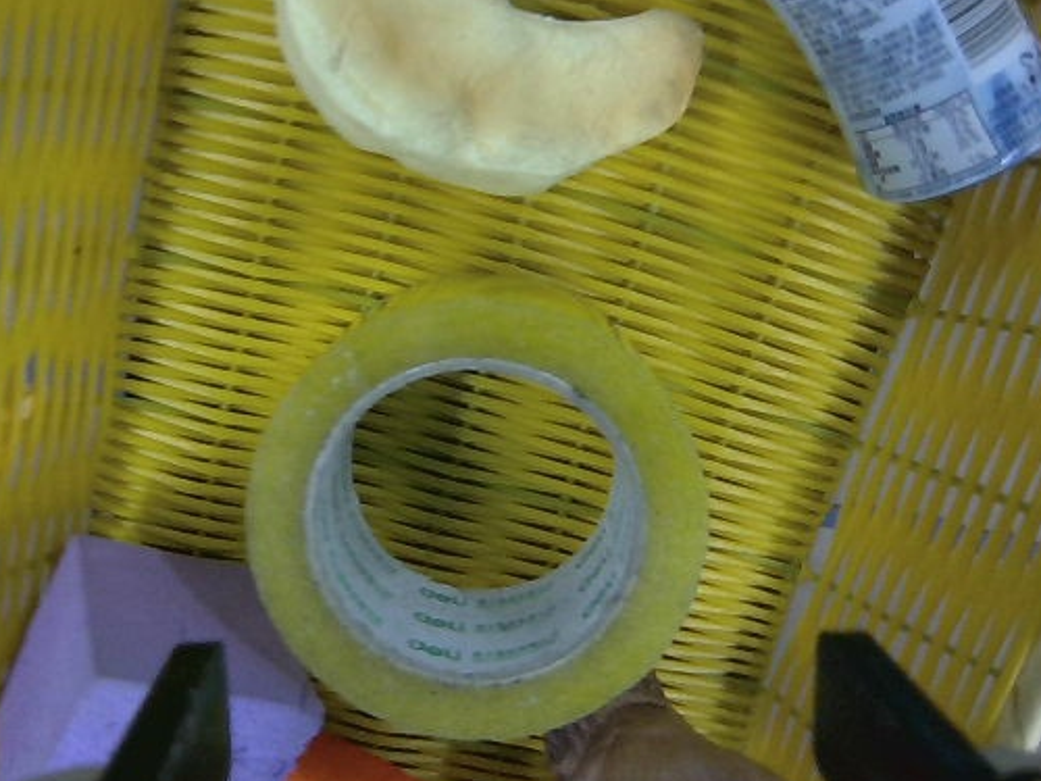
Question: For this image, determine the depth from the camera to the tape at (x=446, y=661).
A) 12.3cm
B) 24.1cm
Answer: B

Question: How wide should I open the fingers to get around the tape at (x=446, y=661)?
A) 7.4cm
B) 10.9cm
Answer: B

